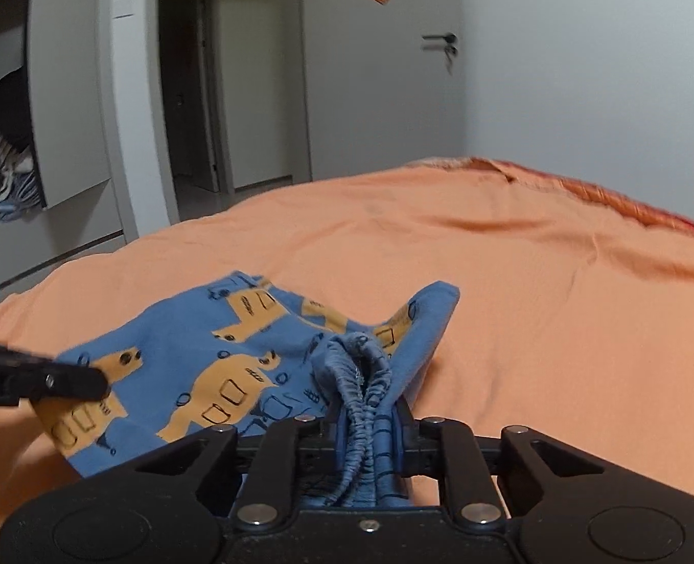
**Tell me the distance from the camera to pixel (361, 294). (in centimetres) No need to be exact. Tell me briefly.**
Approximately 32 cm.

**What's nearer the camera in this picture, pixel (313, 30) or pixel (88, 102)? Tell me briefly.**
Pixel (88, 102), I think.

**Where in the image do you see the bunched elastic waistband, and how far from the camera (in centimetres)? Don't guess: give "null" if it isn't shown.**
(360, 367), 15 cm

